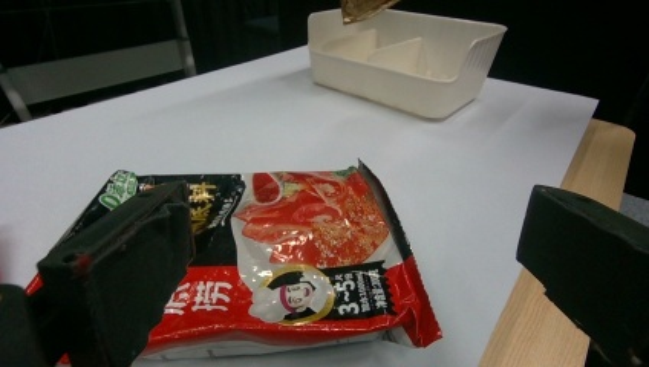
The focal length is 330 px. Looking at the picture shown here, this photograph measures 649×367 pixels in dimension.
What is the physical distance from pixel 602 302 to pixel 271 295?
0.426 ft

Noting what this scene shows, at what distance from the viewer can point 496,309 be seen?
0.191m

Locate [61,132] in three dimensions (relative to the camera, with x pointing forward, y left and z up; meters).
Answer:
(0.359, 0.285, 0.056)

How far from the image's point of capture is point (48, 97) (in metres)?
1.434

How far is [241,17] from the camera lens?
236.5 centimetres

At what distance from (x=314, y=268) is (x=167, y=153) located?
0.742 feet

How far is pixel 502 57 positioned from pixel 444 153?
464mm

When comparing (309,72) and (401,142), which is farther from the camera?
(309,72)

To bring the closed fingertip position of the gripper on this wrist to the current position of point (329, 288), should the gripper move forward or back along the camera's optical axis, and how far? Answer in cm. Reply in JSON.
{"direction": "forward", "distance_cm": 5.1}

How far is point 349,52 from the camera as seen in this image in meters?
0.489

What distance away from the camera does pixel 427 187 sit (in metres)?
0.289

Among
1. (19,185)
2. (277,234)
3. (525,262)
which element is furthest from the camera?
(19,185)

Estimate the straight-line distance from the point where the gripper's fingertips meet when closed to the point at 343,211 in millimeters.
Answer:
85

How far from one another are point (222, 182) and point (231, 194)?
0.016m

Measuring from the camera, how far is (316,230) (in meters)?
0.189

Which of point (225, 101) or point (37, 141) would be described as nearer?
point (37, 141)

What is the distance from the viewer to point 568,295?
2.88 inches

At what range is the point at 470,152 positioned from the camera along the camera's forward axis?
1.113ft

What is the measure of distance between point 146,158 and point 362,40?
1.149 feet

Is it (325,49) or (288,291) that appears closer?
(288,291)

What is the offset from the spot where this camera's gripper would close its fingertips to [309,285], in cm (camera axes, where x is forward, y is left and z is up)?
(5.4, 1.7, -4.5)

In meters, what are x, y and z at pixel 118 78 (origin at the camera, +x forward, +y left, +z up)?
(1.613, 1.002, 0.512)

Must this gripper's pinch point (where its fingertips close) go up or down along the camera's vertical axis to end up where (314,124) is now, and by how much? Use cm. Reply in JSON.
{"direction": "up", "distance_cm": 7.4}

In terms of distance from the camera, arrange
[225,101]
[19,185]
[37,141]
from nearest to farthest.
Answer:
[19,185]
[37,141]
[225,101]

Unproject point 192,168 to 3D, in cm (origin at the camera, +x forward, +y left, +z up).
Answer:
(30.5, 12.1, 1.3)

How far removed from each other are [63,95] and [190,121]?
60.07 inches

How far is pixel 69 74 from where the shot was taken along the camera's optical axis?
145.8 cm
